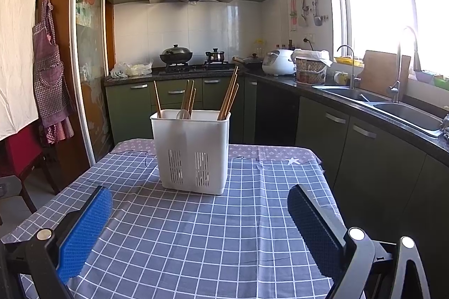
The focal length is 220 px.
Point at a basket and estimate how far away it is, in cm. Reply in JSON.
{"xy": [192, 148], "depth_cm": 39.6}
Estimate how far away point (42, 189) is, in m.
1.532
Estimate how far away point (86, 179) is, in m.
0.486
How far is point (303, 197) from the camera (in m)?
0.087
